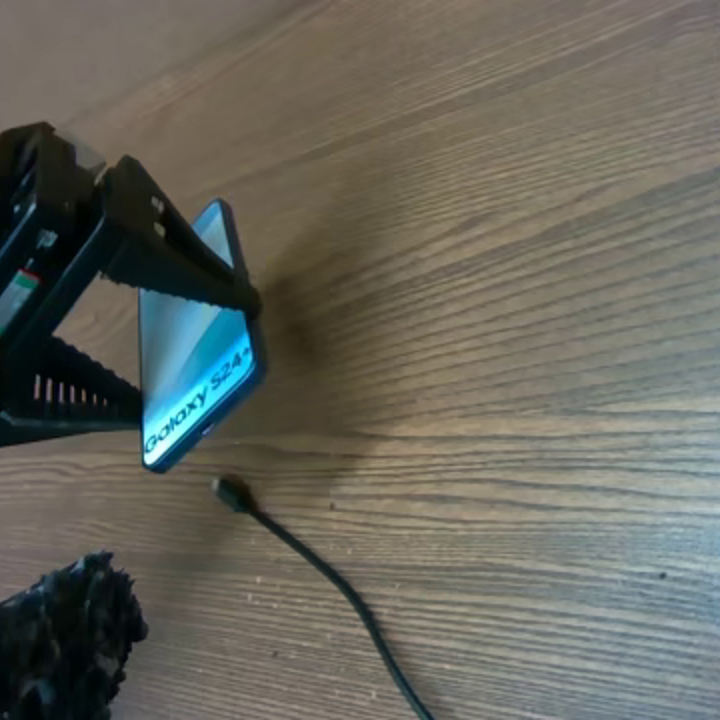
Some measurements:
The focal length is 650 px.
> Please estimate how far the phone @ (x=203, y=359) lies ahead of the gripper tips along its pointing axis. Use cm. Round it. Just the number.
19
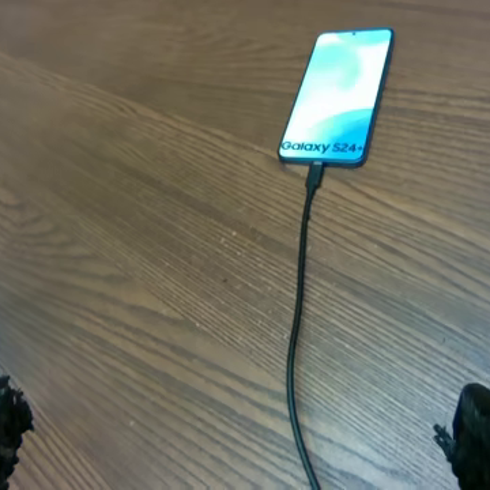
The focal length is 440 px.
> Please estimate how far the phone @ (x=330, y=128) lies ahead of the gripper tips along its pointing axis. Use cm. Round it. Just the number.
31
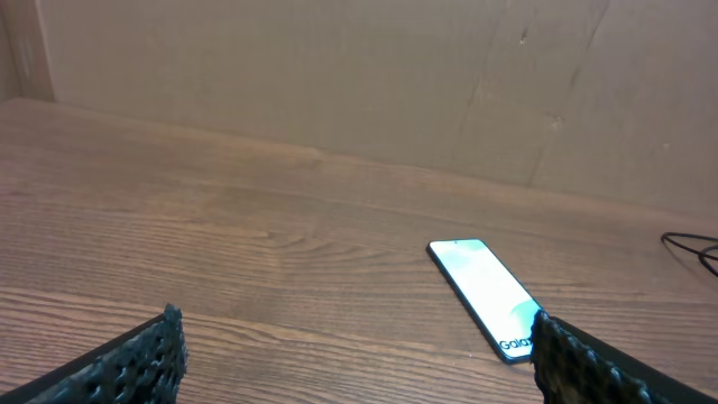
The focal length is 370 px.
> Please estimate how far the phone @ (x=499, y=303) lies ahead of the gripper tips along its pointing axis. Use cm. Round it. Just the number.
20
